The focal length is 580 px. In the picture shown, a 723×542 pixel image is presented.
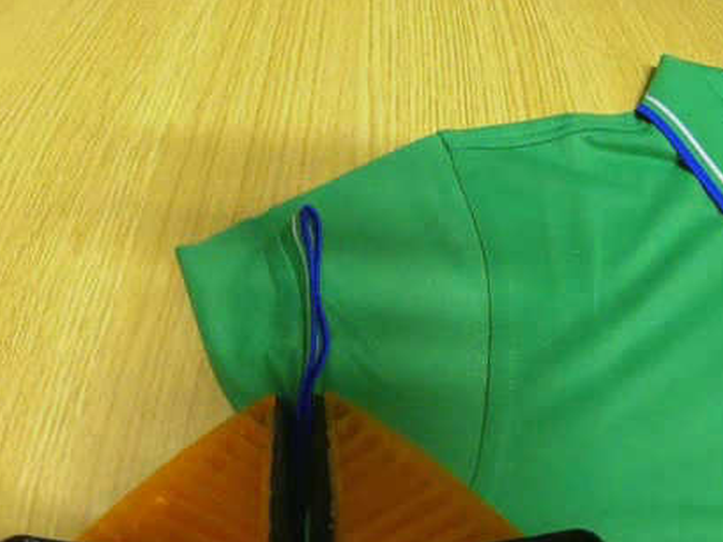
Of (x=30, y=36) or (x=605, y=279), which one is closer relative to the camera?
(x=605, y=279)

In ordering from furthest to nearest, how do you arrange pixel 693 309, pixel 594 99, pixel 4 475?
pixel 594 99 → pixel 693 309 → pixel 4 475

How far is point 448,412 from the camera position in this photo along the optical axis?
159 millimetres

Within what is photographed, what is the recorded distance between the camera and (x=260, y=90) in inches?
8.12

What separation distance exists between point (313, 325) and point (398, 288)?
0.029 metres

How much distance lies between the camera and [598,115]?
8.08 inches

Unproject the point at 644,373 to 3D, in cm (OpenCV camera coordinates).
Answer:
(9.0, 4.0, 16.4)

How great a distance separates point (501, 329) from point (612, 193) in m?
0.075

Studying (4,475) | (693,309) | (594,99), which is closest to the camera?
(4,475)

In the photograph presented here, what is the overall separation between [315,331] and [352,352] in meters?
0.013

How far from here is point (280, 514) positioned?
9.8cm

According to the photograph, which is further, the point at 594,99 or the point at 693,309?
the point at 594,99

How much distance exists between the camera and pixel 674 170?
0.655 feet

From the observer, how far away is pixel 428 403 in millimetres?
160

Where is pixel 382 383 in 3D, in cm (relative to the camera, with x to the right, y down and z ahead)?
(0.7, 3.8, 16.2)

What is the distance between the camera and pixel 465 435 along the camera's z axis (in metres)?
0.156

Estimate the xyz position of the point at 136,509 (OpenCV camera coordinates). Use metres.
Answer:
(-0.040, 0.054, 0.093)

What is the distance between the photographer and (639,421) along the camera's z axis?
15.7 cm

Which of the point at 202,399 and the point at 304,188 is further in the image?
the point at 304,188

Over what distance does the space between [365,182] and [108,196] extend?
0.088m

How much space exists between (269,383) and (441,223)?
0.078m

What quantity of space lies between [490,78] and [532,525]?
0.187 meters

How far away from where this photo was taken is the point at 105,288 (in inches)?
6.37
